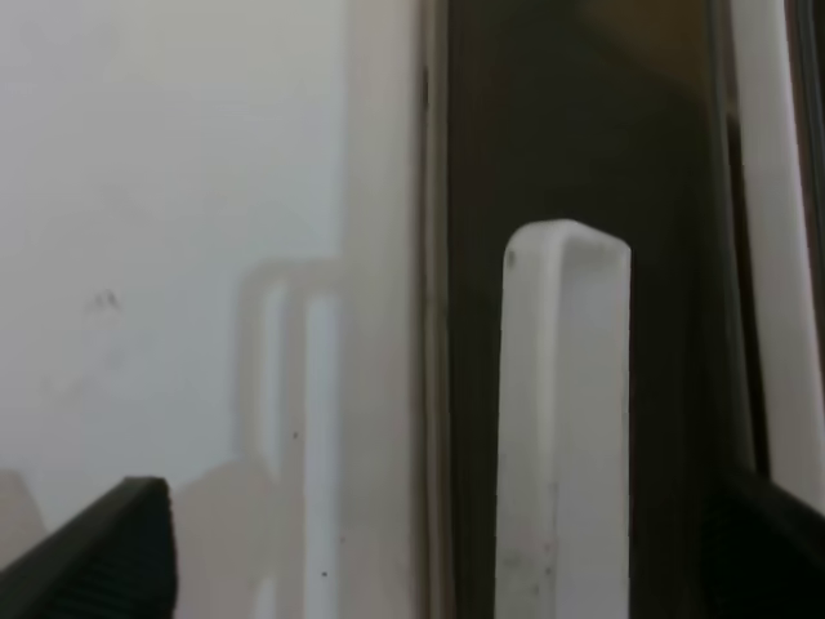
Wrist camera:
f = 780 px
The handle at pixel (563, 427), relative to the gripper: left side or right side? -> Right
